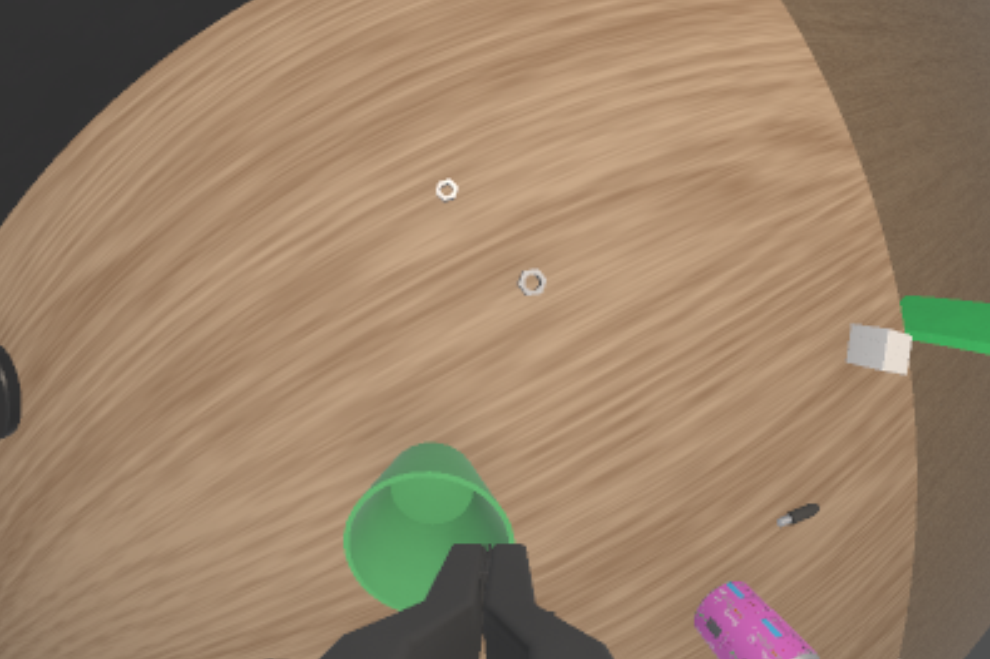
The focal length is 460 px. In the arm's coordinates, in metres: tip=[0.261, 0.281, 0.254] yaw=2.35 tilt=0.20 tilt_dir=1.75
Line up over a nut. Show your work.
Nut: at (537, 289)
Spot straight below the gripper: (462, 408)
Error right in the image ≈ 0.050 m
Error up in the image ≈ 0.077 m
Image right, in the arm's axes = (cos(yaw), sin(yaw)) = (cos(2.35), sin(2.35)) = (-0.703, 0.711)
Image up, in the arm's axes = (-sin(yaw), cos(yaw)) = (-0.711, -0.703)
Move = error right × image right + error up × image up = 0.050 × (-0.703, 0.711) + 0.077 × (-0.711, -0.703) = (-0.090, -0.019) m
New position = tip + move = (0.261, 0.281) + (-0.090, -0.019) = (0.171, 0.262) m
Length of the move = √((-0.090)² + (-0.019)²) = 0.092 m
Lined up before the move (within 0.02 m)? 0.092 ≥ 0.02, so no
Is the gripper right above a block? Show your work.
Block: at (878, 349)
Spot straight below the gripper: (462, 408)
Error right in the image ≈ 0.348 m
Error up in the image ≈ 0.040 m
Image right, in the arm's axes = (cos(yaw), sin(yaw)) = (cos(2.35), sin(2.35)) = (-0.703, 0.711)
Image up, in the arm's axes = (-sin(yaw), cos(yaw)) = (-0.711, -0.703)
Move = error right × image right + error up × image up = 0.348 × (-0.703, 0.711) + 0.040 × (-0.711, -0.703) = (-0.273, 0.219) m
New position = tip + move = (0.261, 0.281) + (-0.273, 0.219) = (-0.012, 0.500) m
Length of the move = √((-0.273)² + 0.219²) = 0.350 m
Lined up (within 0.02 m)? 0.350 ≥ 0.02, so no
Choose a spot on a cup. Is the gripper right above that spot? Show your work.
Cup: at (419, 522)
Spot straight below the gripper: (462, 408)
Error right in the image ≈ -0.035 m
Error up in the image ≈ -0.081 m
Image right, in the arm's axes = (cos(yaw), sin(yaw)) = (cos(2.35), sin(2.35)) = (-0.703, 0.711)
Image up, in the arm's axes = (-sin(yaw), cos(yaw)) = (-0.711, -0.703)
Move = error right × image right + error up × image up = -0.035 × (-0.703, 0.711) + (-0.081) × (-0.711, -0.703) = (0.082, 0.032) m
New position = tip + move = (0.261, 0.281) + (0.082, 0.032) = (0.343, 0.313) m
Length of the move = √(0.082² + 0.032²) = 0.088 m
Lined up (within 0.02 m)? 0.088 ≥ 0.02, so no
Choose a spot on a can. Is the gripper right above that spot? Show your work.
Can: at (755, 645)
Spot straight below the gripper: (462, 408)
Error right in the image ≈ 0.215 m
Error up in the image ≈ -0.190 m
Image right, in the arm's axes = (cos(yaw), sin(yaw)) = (cos(2.35), sin(2.35)) = (-0.703, 0.711)
Image up, in the arm's axes = (-sin(yaw), cos(yaw)) = (-0.711, -0.703)
Move = error right × image right + error up × image up = 0.215 × (-0.703, 0.711) + (-0.190) × (-0.711, -0.703) = (-0.016, 0.286) m
New position = tip + move = (0.261, 0.281) + (-0.016, 0.286) = (0.245, 0.567) m
Length of the move = √((-0.016)² + 0.286²) = 0.286 m
Lined up (within 0.02 m)? 0.286 ≥ 0.02, so no
